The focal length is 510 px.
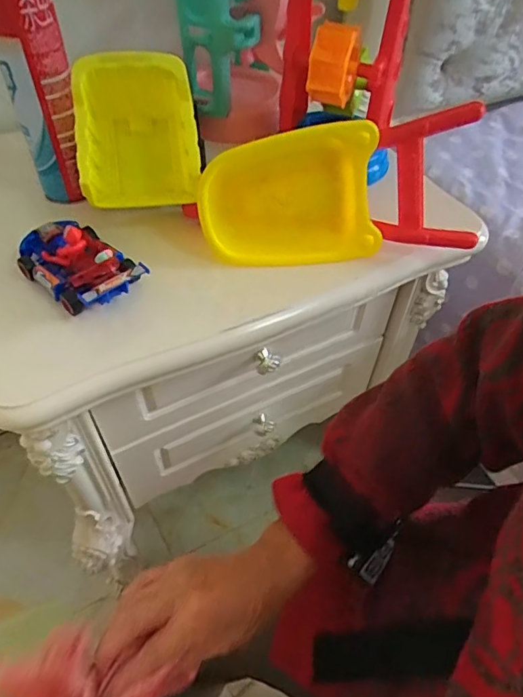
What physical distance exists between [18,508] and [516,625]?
1.002 m

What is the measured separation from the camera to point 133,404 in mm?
587

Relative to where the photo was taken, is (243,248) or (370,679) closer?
(370,679)

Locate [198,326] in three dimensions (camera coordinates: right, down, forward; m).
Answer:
(-0.059, -0.020, 0.482)

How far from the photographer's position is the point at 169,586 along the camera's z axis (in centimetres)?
35.2

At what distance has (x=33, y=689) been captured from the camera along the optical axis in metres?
0.299

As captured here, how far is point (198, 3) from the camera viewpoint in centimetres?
57.9

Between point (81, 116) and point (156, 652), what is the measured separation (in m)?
0.460

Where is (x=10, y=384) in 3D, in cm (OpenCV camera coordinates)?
(-21.2, 3.0, 43.3)

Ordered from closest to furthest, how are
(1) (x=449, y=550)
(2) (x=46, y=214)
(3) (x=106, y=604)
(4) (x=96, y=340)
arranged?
(1) (x=449, y=550) → (4) (x=96, y=340) → (2) (x=46, y=214) → (3) (x=106, y=604)

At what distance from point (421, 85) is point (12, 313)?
2.103ft

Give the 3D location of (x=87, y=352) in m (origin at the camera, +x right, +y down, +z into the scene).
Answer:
(-0.158, 0.004, 0.467)

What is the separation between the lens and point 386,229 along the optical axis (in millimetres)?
535

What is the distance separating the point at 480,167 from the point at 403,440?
59.2cm

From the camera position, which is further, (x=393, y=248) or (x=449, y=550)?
(x=393, y=248)

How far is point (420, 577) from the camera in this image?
358 mm

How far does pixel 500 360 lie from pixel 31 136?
0.502 m

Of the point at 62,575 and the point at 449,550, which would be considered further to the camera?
the point at 62,575

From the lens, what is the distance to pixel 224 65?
2.006 ft

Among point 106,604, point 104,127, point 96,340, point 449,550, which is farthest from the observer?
point 106,604

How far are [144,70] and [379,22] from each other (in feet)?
0.852

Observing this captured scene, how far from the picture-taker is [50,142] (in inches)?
21.16

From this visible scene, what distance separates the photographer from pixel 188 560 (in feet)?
1.231
